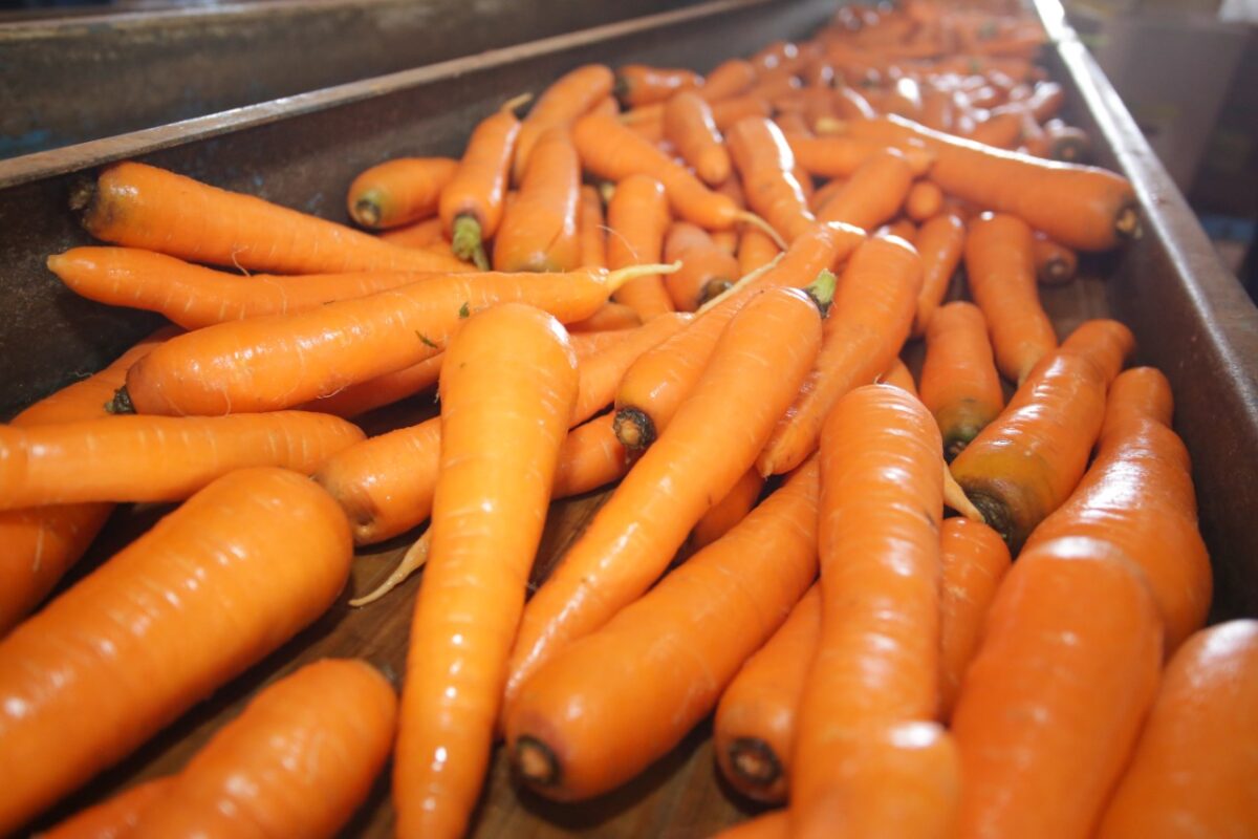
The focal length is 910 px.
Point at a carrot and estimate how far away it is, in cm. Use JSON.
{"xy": [339, 341], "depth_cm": 32.1}
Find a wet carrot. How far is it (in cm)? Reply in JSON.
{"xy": [229, 227], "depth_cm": 37.9}
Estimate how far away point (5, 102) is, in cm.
48.1
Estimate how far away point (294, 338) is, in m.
0.315
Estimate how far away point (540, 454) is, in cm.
29.0
